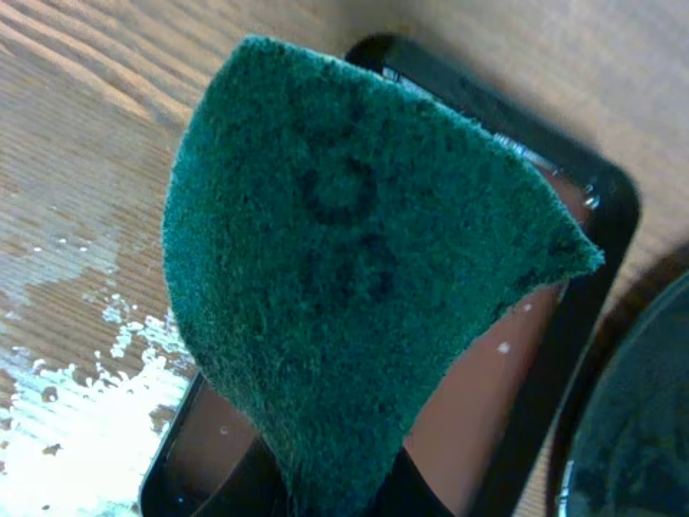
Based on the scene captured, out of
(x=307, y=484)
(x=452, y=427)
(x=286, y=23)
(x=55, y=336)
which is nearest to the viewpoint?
(x=307, y=484)

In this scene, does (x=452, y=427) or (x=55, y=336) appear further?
(x=452, y=427)

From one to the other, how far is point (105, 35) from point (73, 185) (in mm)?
82

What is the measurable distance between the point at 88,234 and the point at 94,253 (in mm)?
10

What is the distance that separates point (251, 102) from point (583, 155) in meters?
0.256

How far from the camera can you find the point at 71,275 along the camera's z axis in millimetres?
239

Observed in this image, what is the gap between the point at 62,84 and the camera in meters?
0.237

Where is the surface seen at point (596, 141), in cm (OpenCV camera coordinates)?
(16.4, -7.6, 30.9)

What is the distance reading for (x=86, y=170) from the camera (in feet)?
0.788

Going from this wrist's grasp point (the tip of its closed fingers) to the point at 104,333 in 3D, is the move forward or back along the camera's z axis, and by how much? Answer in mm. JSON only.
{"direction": "forward", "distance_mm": 149}

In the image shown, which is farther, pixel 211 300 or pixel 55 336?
pixel 55 336

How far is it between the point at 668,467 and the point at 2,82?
46.7 cm

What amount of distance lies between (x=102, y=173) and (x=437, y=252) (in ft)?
0.756

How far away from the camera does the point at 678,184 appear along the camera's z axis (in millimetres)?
323

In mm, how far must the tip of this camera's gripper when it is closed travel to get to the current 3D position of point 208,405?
181

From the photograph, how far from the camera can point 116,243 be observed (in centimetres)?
24.4

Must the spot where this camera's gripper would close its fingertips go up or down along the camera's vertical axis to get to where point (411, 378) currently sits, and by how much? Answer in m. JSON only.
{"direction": "up", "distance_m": 0.017}

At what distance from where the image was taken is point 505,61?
29.4 centimetres

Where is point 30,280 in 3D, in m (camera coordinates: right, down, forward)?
(-0.164, 0.012, 0.235)

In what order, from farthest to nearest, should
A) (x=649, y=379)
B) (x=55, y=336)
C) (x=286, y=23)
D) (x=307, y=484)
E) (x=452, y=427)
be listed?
(x=649, y=379) > (x=452, y=427) > (x=286, y=23) > (x=55, y=336) > (x=307, y=484)

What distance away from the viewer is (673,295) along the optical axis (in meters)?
0.304

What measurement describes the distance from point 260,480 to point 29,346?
231 millimetres

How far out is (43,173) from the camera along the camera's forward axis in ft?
0.773

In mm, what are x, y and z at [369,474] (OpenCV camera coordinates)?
(3, 30, 64)

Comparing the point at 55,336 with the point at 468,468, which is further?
the point at 468,468

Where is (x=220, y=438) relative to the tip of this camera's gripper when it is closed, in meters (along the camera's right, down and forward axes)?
(-0.065, 0.067, 0.162)

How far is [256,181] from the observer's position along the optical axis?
6.8 cm
